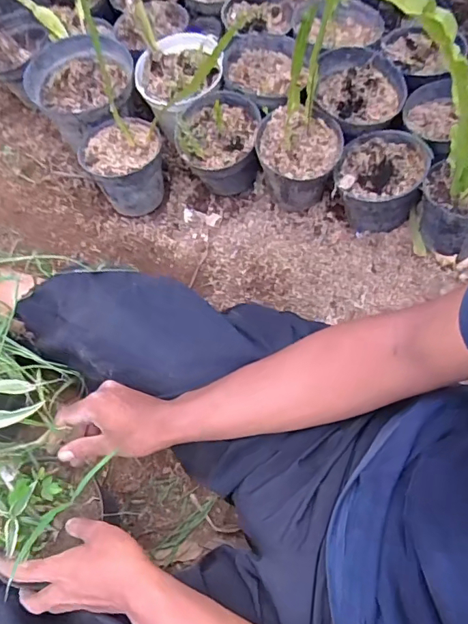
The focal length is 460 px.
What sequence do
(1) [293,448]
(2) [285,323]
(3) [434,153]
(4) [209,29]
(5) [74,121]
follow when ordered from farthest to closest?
(4) [209,29] → (5) [74,121] → (3) [434,153] → (2) [285,323] → (1) [293,448]

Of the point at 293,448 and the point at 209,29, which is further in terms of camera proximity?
the point at 209,29

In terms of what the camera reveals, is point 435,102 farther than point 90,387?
Yes

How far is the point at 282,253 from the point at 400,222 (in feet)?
0.623

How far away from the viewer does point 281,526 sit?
40.9 centimetres

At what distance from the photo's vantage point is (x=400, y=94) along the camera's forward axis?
0.830 m

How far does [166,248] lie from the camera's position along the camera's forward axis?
0.830 metres

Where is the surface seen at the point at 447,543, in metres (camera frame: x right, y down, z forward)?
(0.142, 0.156, 0.278)

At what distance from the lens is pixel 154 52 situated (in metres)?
0.895

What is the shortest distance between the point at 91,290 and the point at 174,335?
0.140 meters

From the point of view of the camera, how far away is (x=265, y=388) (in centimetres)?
44.3

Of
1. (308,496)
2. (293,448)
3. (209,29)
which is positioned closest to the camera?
(308,496)

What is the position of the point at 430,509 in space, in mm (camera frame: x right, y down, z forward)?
(143, 145, 306)

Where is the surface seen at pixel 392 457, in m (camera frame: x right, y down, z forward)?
(0.135, 0.127, 0.368)

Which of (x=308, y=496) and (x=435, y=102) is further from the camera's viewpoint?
(x=435, y=102)

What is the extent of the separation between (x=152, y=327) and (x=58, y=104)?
0.527m

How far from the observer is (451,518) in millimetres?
290

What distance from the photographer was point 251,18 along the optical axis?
0.961 metres

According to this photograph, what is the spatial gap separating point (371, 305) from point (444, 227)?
14.6 centimetres

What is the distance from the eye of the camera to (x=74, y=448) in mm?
489

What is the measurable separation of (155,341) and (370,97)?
0.563m

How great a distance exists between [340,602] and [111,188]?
0.697 metres

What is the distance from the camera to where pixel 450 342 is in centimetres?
38.6
